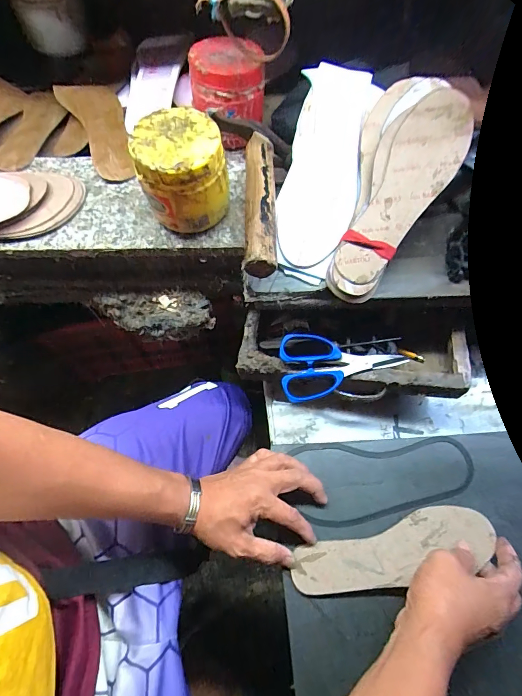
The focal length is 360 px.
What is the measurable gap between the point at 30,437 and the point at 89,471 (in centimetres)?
6.1

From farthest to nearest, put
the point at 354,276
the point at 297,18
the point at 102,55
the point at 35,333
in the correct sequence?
the point at 35,333
the point at 102,55
the point at 297,18
the point at 354,276

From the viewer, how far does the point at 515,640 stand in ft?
1.348

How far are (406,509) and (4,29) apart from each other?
0.882 metres

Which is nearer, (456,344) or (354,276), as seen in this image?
(354,276)

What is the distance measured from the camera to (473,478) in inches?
18.40

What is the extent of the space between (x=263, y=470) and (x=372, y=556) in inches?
6.25

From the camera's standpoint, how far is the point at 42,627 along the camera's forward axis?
0.329 meters

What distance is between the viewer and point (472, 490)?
46.1cm

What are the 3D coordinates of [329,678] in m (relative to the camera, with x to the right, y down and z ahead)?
(0.072, 0.349, 0.385)

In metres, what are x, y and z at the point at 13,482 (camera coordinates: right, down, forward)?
(-0.204, 0.110, 0.300)

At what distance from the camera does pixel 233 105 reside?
46.2cm

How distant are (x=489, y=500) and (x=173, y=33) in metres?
0.785

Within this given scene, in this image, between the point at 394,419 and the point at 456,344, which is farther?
the point at 394,419

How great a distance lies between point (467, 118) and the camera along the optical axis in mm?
407

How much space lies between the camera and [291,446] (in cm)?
48.3

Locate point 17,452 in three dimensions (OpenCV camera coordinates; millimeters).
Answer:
(-203, 87, 304)

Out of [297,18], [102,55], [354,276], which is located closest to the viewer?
[354,276]

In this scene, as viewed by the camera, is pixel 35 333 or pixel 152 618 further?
pixel 35 333

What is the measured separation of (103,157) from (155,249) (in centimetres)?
16.8

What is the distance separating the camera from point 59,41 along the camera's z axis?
1.974ft

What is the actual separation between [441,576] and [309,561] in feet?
0.468

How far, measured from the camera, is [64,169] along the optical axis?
1.597 feet
